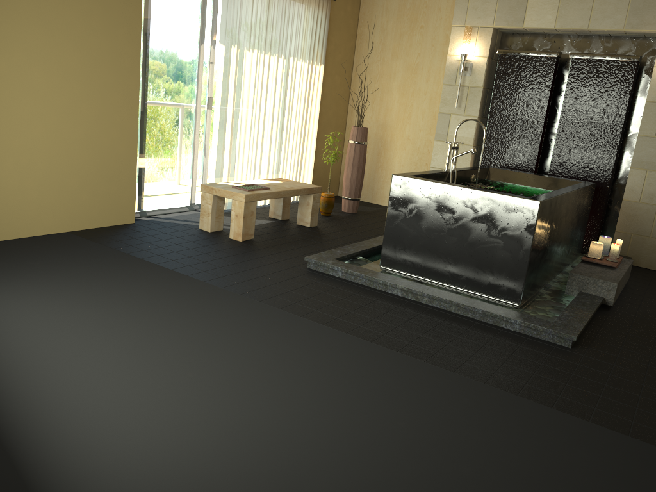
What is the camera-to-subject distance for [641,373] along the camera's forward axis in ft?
9.90

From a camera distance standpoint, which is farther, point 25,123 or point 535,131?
point 535,131

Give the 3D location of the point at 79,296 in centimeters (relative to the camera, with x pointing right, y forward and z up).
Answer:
(-139, 317, -33)

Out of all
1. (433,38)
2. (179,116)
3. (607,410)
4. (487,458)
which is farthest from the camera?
(433,38)

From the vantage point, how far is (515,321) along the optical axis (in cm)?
339

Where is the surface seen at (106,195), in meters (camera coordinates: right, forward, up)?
(-1.82, 4.65, 0.35)

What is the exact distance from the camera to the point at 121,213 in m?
4.82

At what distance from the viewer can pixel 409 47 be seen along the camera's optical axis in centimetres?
682

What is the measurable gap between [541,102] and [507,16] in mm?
952

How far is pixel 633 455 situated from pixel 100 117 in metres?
4.13

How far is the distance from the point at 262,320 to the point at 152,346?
654mm

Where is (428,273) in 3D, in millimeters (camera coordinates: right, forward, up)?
(722, 4093, -258)

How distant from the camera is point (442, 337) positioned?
319cm

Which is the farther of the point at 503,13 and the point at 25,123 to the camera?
the point at 503,13

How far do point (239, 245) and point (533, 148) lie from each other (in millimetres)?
3266

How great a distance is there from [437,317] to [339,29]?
178 inches

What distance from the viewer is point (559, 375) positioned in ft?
9.41

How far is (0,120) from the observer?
3.84 m

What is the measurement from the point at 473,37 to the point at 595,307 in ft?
11.4

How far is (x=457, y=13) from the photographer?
6118 mm

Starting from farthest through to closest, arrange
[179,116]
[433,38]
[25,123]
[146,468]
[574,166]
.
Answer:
1. [433,38]
2. [574,166]
3. [179,116]
4. [25,123]
5. [146,468]

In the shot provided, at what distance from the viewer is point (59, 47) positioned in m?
4.06

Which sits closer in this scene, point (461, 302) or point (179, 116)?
point (461, 302)
